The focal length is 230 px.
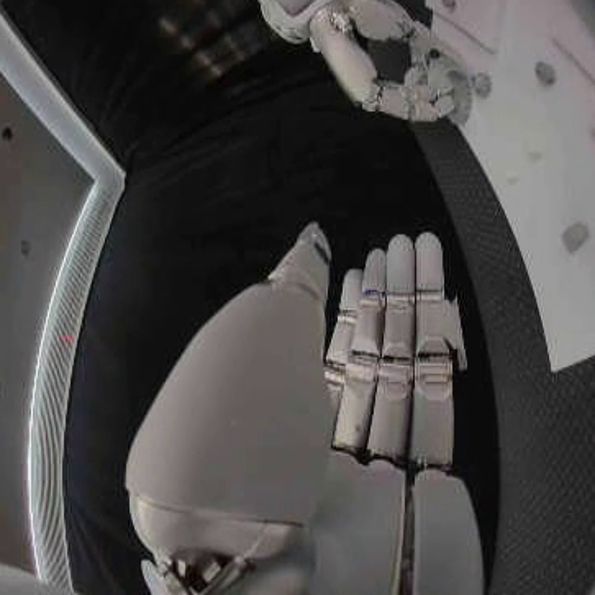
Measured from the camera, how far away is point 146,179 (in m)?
1.321

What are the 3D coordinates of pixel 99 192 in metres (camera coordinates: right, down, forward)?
(-1.432, -0.651, 1.166)

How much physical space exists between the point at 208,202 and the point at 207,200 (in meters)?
0.017

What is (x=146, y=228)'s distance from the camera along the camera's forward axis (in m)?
1.147

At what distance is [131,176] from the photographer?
55.83 inches

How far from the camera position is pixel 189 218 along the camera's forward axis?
105.7 centimetres

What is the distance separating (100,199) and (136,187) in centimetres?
29.2

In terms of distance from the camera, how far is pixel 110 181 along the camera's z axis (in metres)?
1.234

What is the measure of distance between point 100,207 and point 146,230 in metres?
0.572

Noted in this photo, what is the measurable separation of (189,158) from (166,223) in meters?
0.408

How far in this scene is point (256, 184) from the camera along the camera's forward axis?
994mm

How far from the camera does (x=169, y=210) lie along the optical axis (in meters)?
1.128

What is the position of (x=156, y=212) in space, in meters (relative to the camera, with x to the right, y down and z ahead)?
(-0.851, -0.432, 1.163)

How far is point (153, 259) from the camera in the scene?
1.050m

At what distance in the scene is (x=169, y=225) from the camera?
1090 mm

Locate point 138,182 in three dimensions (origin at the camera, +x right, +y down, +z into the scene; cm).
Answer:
(-118.7, -72.2, 134.8)
